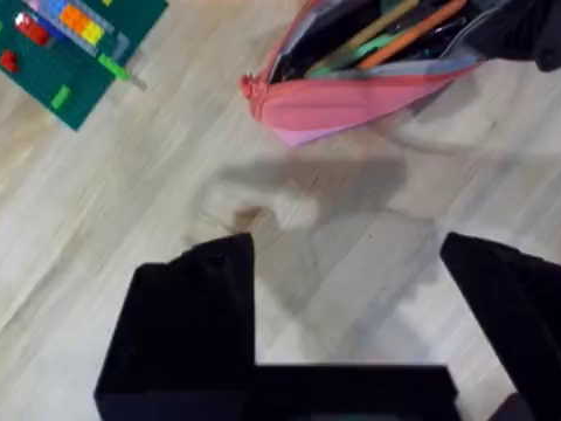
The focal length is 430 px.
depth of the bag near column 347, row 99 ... 0.344 m.
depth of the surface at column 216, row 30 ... 0.421 m.
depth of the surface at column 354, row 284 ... 0.415 m.
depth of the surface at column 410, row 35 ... 0.371 m.
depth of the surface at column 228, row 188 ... 0.421 m.
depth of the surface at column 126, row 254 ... 0.425 m.
